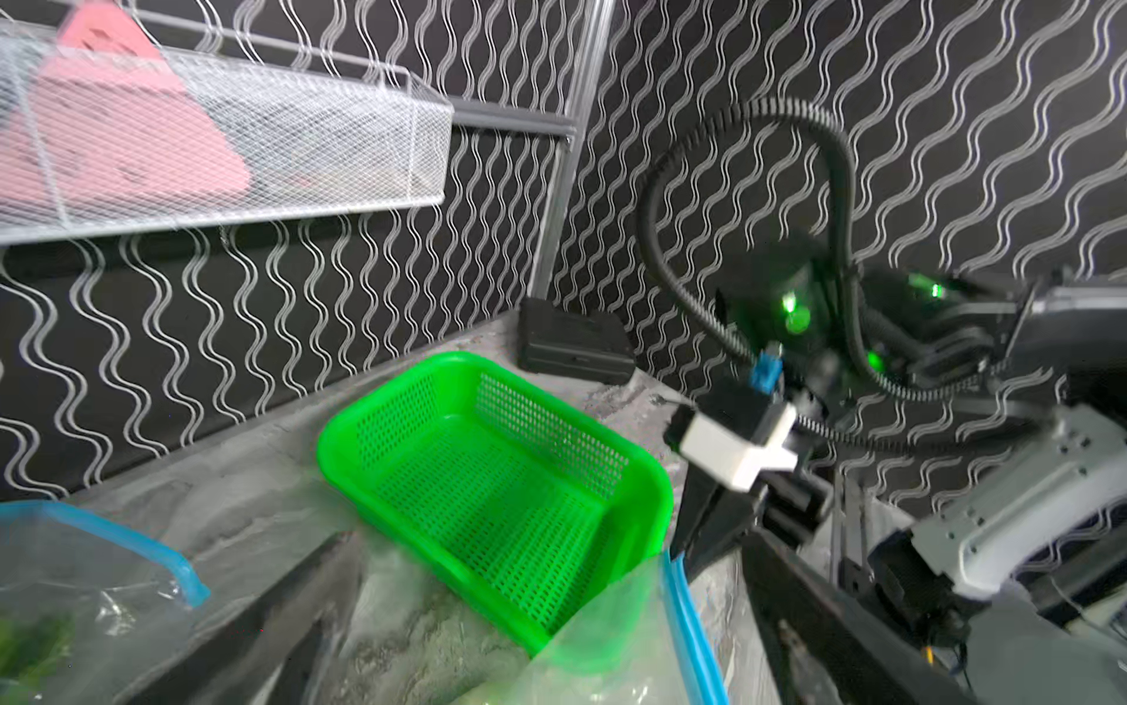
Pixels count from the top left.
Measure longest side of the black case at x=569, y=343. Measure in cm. About 23.1 centimetres
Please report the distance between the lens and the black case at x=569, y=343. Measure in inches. About 30.2 inches
